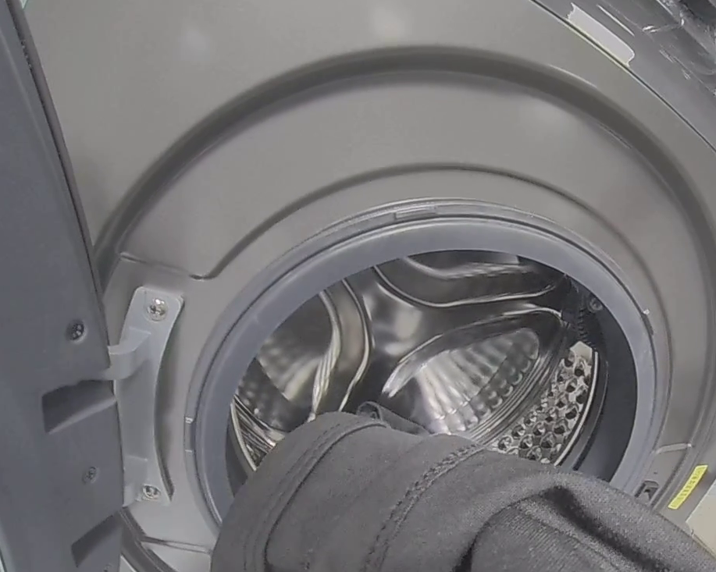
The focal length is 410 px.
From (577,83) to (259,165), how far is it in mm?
152

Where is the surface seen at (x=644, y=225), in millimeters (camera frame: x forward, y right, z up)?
(202, 162, 44)

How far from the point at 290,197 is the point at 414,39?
87 mm

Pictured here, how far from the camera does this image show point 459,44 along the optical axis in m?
0.172

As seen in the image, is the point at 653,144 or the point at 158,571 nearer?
the point at 653,144

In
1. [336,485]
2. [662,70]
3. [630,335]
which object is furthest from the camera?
[630,335]

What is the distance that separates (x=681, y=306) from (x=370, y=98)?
229mm

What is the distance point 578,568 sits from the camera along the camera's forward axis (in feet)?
0.200

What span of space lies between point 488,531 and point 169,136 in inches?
7.58

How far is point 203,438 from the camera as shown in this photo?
0.720 ft

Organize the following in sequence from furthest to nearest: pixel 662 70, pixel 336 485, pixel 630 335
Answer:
pixel 630 335 > pixel 662 70 > pixel 336 485

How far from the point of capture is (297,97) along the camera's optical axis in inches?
7.11

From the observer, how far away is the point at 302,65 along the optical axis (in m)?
0.174

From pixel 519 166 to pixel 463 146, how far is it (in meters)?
0.031

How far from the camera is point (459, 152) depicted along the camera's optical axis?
19.2 cm

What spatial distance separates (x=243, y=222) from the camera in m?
0.197

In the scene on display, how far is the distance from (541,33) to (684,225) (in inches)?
5.60

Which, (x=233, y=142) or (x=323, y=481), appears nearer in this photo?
(x=323, y=481)

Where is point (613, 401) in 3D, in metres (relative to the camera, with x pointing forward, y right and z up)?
(0.261, 0.193, -0.084)

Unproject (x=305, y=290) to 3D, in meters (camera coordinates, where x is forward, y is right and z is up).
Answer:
(0.202, -0.025, -0.002)

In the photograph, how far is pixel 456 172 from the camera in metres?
0.196

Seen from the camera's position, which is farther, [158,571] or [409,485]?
[158,571]

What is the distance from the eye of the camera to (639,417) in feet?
0.776
